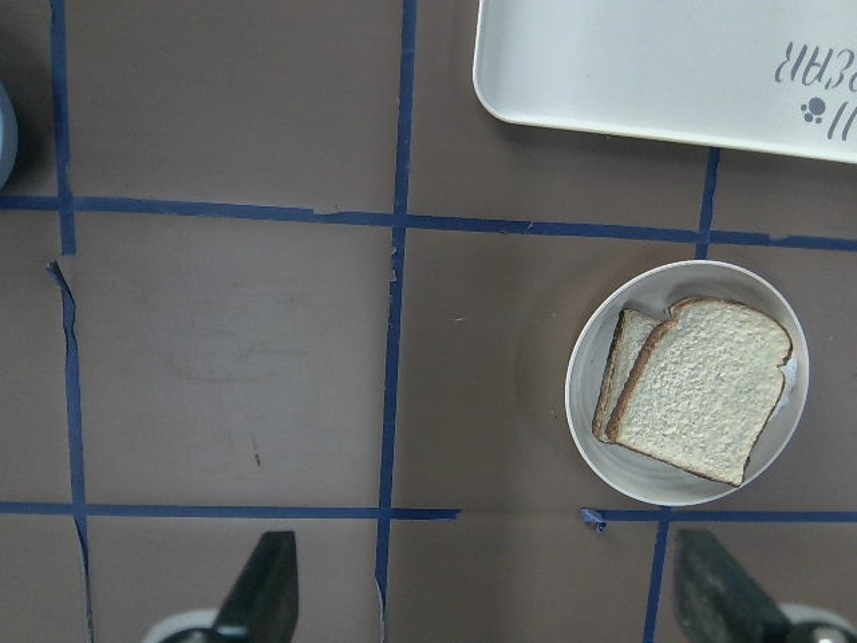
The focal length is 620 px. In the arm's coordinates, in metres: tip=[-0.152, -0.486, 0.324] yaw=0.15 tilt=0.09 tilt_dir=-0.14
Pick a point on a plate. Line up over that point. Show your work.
Plate: at (644, 478)
Where the gripper would land: (412, 339)
Error right in the picture ≈ 0.189 m
Error up in the picture ≈ -0.124 m
Picture right, in the arm's axes = (cos(yaw), sin(yaw)) = (cos(0.15), sin(0.15)) = (0.989, 0.149)
Picture up, in the arm's axes = (-sin(yaw), cos(yaw)) = (-0.149, 0.989)
Move = error right × picture right + error up × picture up = 0.189 × (0.989, 0.149) + (-0.124) × (-0.149, 0.989) = (0.205, -0.094) m
Goal = tip + move = (-0.152, -0.486) + (0.205, -0.094) = (0.053, -0.580) m
Length of the move = √(0.205² + (-0.094)²) = 0.226 m
Lined up already (within 0.02 m)? 0.226 ≥ 0.02, so no
